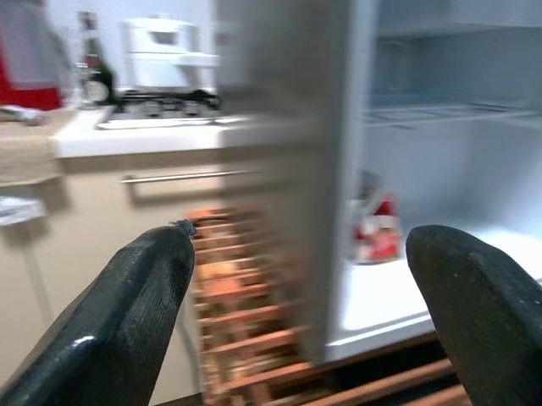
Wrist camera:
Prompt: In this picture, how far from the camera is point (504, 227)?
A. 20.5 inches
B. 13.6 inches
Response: A. 20.5 inches

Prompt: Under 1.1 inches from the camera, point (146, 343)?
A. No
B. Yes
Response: A. No

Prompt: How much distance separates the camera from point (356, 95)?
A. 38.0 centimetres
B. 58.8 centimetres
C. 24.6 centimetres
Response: C. 24.6 centimetres

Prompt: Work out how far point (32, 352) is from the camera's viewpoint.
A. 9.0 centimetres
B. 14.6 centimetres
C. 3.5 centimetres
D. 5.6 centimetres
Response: D. 5.6 centimetres

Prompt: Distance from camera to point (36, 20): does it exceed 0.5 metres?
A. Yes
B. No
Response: A. Yes

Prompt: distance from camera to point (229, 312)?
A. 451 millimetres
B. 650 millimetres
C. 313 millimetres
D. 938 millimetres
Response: A. 451 millimetres

